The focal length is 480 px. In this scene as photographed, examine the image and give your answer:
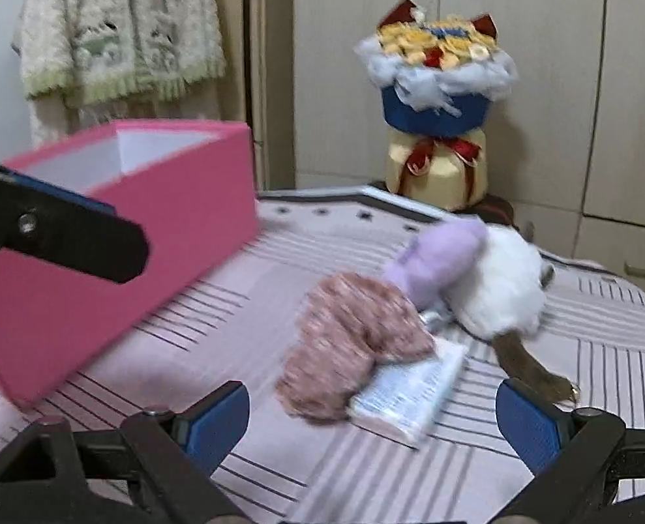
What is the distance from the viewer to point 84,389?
0.285m

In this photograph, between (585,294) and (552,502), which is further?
(585,294)

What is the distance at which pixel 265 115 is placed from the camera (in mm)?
1343

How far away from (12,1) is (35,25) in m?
0.644

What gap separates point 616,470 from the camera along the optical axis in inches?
3.09

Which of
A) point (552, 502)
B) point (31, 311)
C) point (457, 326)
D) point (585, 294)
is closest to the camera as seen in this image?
point (552, 502)

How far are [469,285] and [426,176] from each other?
58.2cm

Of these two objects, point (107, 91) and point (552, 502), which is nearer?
point (552, 502)

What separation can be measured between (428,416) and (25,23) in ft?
3.832

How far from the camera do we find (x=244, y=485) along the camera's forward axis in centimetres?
22.5

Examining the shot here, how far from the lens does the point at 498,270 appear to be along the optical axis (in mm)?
304

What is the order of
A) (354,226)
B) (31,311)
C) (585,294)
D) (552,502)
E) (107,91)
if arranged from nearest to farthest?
(552,502) < (31,311) < (585,294) < (354,226) < (107,91)

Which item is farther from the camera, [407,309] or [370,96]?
[370,96]

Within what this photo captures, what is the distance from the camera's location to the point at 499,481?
0.717ft

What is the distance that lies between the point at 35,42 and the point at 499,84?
3.204 feet

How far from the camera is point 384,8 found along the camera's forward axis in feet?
3.160

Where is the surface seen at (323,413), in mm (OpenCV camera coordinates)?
(0, 83, 257)

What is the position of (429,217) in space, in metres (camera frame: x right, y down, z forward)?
(0.123, -0.052, 0.553)

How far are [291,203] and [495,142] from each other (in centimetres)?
59.3

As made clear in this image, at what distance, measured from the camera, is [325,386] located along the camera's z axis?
24.7 centimetres

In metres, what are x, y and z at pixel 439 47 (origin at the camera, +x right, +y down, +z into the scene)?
(0.186, -0.356, 0.731)

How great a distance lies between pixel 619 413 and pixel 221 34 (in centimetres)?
134.7

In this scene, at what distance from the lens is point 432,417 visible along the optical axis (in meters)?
0.248
